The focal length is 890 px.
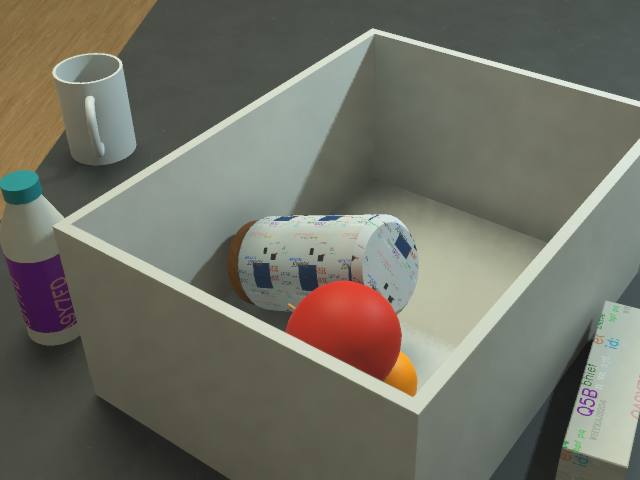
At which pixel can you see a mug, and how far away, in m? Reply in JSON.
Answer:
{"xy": [95, 108], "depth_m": 0.963}

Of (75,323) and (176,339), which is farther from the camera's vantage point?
(75,323)

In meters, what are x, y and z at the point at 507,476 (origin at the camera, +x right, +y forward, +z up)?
(0.137, 0.648, -0.173)

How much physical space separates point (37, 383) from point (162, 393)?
147mm

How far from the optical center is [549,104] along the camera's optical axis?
0.785 metres

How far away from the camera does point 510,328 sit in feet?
1.830

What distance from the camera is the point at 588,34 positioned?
124.7cm

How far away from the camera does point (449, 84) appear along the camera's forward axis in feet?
2.756

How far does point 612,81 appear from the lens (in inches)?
44.62

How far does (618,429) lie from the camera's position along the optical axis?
0.628 metres

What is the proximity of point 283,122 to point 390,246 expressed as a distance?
0.172m

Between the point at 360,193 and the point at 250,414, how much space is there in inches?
15.80

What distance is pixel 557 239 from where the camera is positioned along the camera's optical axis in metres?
0.594

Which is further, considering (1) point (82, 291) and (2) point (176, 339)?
(1) point (82, 291)

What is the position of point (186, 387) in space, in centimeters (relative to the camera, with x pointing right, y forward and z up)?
(-9.3, 62.1, -10.3)

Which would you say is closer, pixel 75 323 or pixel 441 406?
pixel 441 406

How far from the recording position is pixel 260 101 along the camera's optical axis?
0.760 m

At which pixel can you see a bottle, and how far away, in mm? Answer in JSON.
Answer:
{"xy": [36, 260], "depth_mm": 716}

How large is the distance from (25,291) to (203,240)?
0.500ft
